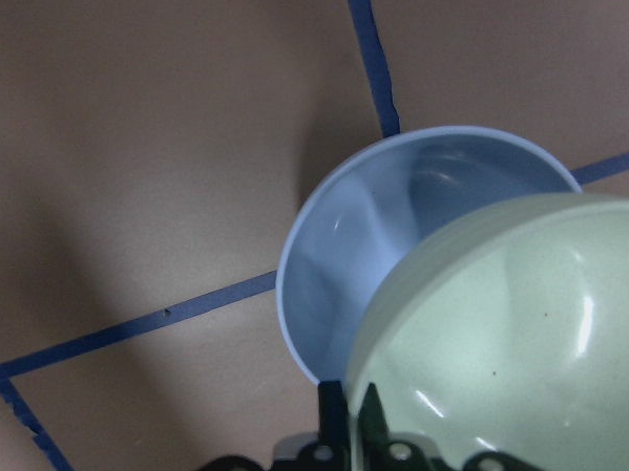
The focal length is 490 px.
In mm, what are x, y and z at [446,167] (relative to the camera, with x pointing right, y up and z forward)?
(64, 33, 236)

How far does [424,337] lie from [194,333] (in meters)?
0.129

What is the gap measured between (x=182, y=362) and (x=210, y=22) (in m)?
0.173

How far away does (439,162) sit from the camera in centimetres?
23.4

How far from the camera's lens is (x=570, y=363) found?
0.595ft

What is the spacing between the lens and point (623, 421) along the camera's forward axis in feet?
0.565

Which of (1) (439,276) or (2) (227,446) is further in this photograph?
(2) (227,446)

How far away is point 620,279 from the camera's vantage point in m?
0.163

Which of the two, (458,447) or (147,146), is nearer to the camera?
(458,447)

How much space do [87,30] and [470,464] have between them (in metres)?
0.208

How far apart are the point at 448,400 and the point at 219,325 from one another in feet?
0.407

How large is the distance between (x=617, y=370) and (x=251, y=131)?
17.3cm

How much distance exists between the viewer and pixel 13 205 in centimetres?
22.6

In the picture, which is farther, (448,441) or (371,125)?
(371,125)

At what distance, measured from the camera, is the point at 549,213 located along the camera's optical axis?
0.456 ft

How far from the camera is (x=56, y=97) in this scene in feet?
0.687

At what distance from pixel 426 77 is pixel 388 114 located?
2.3 centimetres

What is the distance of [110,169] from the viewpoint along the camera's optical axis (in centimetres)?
22.3

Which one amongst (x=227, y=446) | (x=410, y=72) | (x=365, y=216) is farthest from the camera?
(x=227, y=446)

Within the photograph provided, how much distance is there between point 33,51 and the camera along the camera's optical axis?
202 mm

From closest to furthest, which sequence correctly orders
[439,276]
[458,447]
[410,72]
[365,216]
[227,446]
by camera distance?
[439,276], [458,447], [410,72], [365,216], [227,446]

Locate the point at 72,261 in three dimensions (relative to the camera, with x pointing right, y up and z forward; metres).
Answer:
(-0.119, -0.013, 0.239)

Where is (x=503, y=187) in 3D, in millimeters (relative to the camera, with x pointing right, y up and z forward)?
(93, 24, 240)
